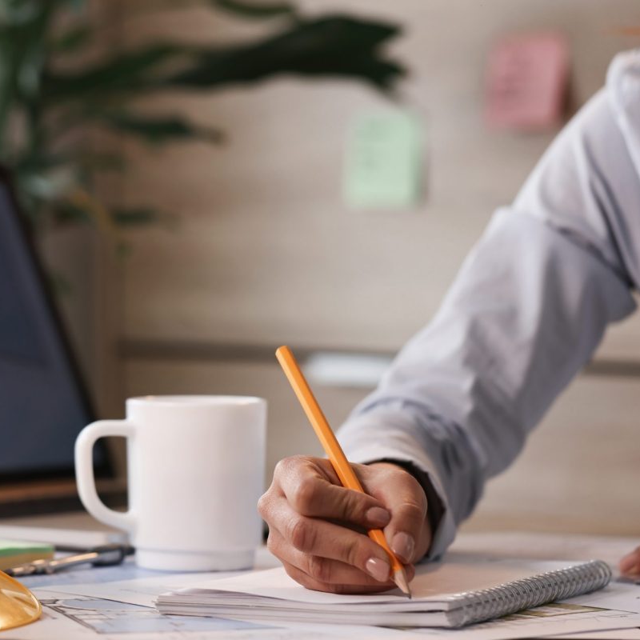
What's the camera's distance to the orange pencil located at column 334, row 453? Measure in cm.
Looks like 110.0 centimeters.
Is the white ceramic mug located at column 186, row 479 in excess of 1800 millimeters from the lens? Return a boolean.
false
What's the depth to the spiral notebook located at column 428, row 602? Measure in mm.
Roughly 990 millimeters.
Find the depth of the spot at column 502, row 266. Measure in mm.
Depth: 1469 millimeters.
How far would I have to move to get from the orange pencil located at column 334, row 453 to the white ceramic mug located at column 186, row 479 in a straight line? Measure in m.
Just about 0.096 meters.
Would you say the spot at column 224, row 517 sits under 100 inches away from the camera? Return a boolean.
true
